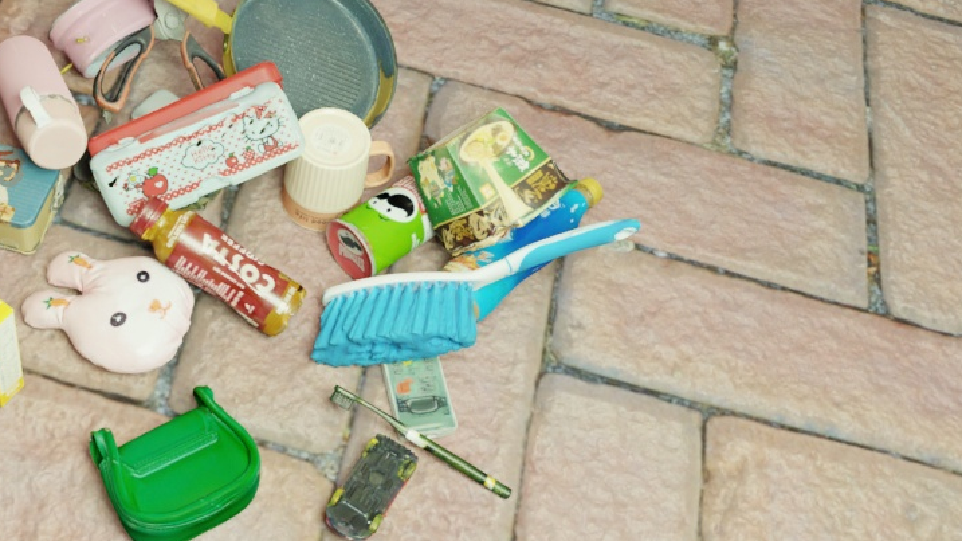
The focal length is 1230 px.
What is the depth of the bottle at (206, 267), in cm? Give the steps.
Edges: (136, 207), (293, 316)
True span ≈ 18.0 cm
Apparent span = √((293 - 136)² + (316 - 207)²) = 191 px
Depth = focal length × true span / apparent span = 1230 × 18.0 / 191 = 115.9 cm
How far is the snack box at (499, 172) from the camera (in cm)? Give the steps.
Edges: (430, 223), (546, 152)
True span ≈ 13.1 cm
Apparent span = √((546 - 430)² + (223 - 152)²) = 136 px
Depth = focal length × true span / apparent span = 1230 × 13.1 / 136 = 118.5 cm
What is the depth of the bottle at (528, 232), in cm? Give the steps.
Edges: (458, 271), (591, 177)
True span ≈ 16.5 cm
Apparent span = √((591 - 458)² + (271 - 177)²) = 163 px
Depth = focal length × true span / apparent span = 1230 × 16.5 / 163 = 124.5 cm
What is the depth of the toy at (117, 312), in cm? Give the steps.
Edges: (20, 311), (192, 311)
True span ≈ 16.1 cm
Apparent span = 192 - 20 = 172 px
Depth = focal length × true span / apparent span = 1230 × 16.1 / 172 = 115.1 cm
